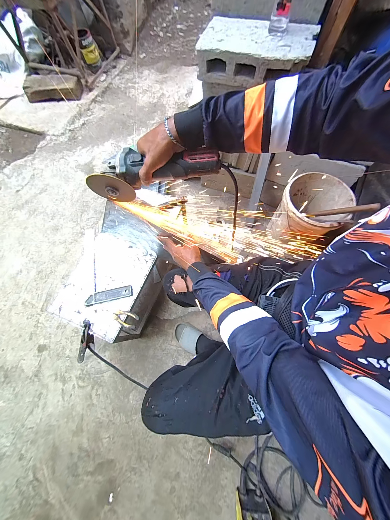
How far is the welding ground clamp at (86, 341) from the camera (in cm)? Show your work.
Edge pixels: (87, 320), (80, 363)
True size across the line of sight ≈ 16.7 cm
Size in the image = √((87 - 80)² + (363 - 320)²) = 44 px
Focal length ≈ 170 px
Distance from the camera = focal length · true size / size in the image = 170 · 16.7 / 44 = 64.5 cm
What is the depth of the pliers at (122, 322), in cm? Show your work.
Edge pixels: (114, 311), (137, 321)
True size across the line of sight ≈ 9.5 cm
Size in the image = √((137 - 114)² + (321 - 311)²) = 25 px
Distance from the camera = focal length · true size / size in the image = 170 · 9.5 / 25 = 64.6 cm
